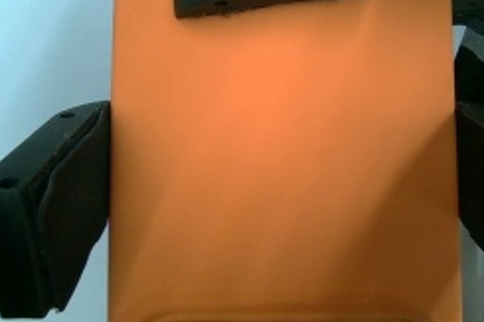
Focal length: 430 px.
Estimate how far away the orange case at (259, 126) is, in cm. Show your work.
Physical size ~ 6.7 cm
Opposite edges: (115, 126), (453, 126)
Size in the image = 453 - 115 = 338 px
Depth = focal length * physical size / size in the image = 430 * 6.7 / 338 = 8.5 cm
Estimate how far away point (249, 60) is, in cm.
8.6
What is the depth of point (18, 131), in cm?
20.7
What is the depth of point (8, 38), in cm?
21.1
